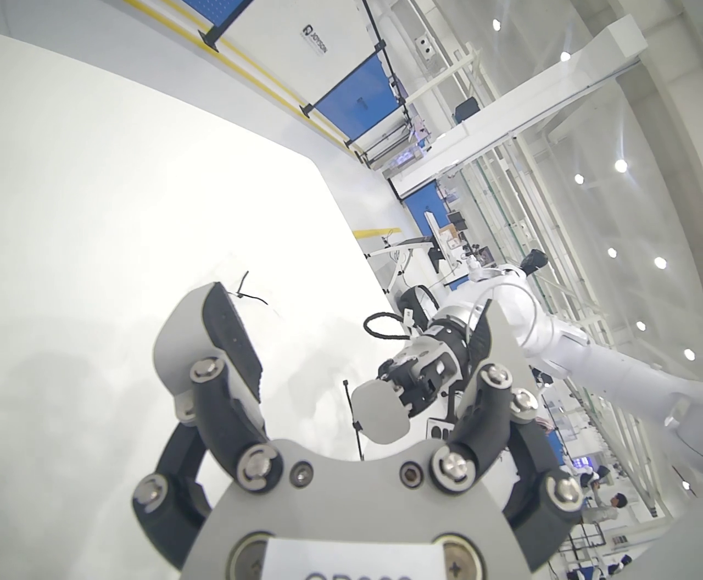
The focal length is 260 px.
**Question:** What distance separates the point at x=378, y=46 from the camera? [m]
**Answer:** I'd say 2.604 m.

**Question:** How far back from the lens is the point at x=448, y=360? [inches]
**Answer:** That's 10.7 in.

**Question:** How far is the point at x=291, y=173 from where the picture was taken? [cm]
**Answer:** Looks like 60.5 cm.

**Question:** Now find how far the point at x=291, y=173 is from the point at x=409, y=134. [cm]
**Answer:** They're about 483.8 cm apart.

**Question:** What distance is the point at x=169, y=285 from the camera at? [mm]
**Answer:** 250 mm.

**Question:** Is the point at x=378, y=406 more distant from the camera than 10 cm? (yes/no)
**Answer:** Yes.

